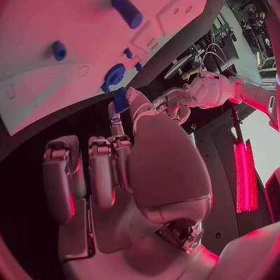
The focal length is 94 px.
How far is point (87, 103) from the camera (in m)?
0.270
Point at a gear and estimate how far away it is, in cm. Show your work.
Location: (115, 75)
Opposite edges: (101, 89), (124, 66)
Size in pixels = √((124 - 101)² + (89 - 66)²) = 33 px
True size ≈ 7.6 cm
Depth = focal length × true size / size in pixels = 94 × 7.6 / 33 = 21.6 cm
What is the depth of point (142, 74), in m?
0.415
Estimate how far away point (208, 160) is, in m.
1.602
